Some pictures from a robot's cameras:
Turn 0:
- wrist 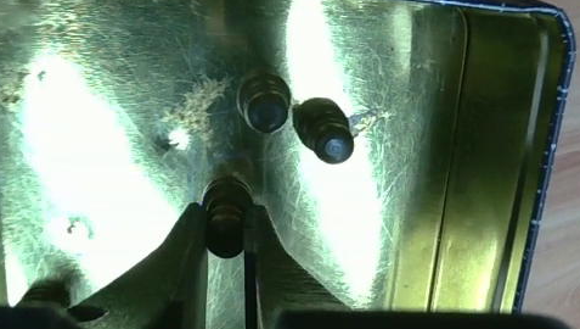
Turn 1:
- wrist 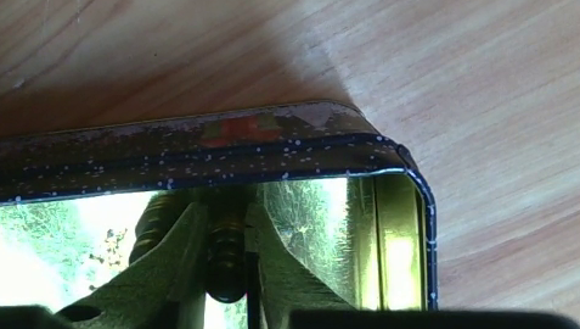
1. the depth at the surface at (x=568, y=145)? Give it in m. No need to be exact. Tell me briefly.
0.16 m, roughly.
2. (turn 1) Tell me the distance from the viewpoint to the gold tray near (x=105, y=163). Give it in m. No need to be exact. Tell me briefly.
The depth is 0.11 m.
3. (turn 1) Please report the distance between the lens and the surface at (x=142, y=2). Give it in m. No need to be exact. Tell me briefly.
Looks like 0.14 m.
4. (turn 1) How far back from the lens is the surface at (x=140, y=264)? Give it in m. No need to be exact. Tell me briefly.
Depth: 0.10 m.
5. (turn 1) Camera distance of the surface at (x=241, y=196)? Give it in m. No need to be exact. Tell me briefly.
About 0.15 m.
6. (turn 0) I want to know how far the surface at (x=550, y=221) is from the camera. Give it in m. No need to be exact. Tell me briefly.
0.18 m.
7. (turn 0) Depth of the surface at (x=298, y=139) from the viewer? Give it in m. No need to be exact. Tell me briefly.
Depth: 0.16 m.
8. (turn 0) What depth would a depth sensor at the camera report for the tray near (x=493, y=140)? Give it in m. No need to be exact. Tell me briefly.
Estimated at 0.14 m.
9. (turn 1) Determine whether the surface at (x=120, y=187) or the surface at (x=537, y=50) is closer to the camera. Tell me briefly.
The surface at (x=120, y=187) is nearer the lens.
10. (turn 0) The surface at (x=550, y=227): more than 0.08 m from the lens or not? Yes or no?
Yes.
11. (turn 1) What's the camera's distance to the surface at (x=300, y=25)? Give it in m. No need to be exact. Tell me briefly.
Its depth is about 0.14 m.
